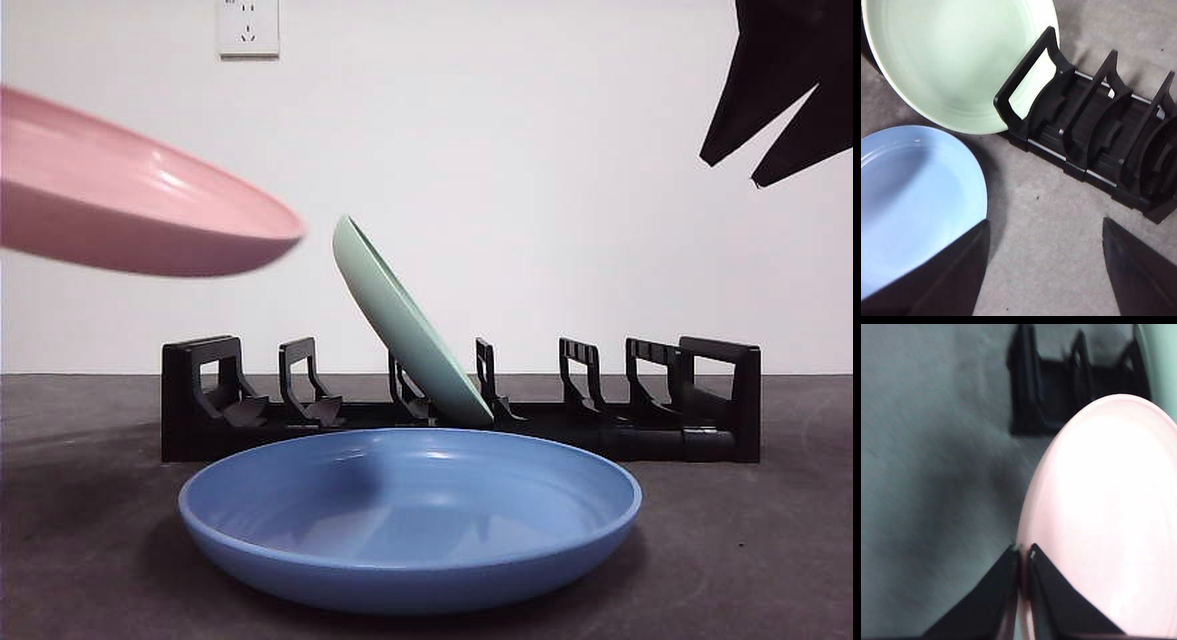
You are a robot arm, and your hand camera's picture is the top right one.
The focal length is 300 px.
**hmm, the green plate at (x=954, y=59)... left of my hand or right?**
left

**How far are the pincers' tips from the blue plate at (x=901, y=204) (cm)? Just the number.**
25.0

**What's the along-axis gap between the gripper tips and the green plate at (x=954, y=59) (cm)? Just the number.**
20.9

